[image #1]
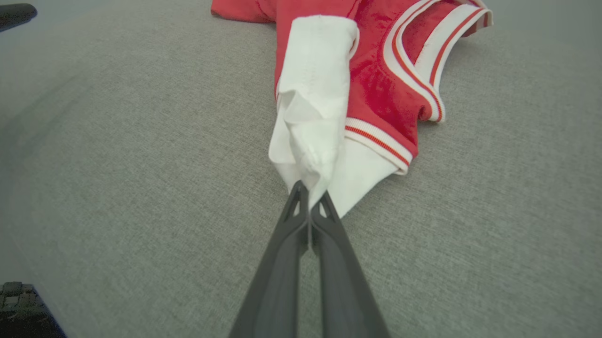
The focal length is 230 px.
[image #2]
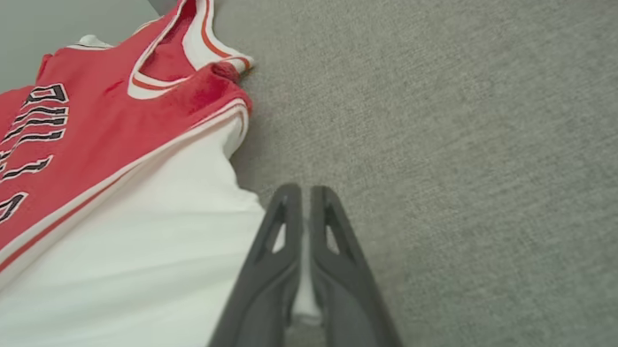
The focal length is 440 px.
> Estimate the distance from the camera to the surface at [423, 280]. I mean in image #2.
12.7 cm
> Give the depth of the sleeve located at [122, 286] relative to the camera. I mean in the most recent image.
13.8 cm
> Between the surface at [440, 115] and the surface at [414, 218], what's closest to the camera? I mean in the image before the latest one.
the surface at [414, 218]
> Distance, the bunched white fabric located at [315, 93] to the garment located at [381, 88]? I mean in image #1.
6.8 cm
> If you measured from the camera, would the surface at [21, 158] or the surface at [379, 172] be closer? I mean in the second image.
the surface at [379, 172]
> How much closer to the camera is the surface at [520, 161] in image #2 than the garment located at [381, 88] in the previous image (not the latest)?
2.3 cm
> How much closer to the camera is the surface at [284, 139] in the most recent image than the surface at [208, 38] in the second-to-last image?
8.1 cm
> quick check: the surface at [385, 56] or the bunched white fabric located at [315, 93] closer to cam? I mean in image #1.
the bunched white fabric located at [315, 93]
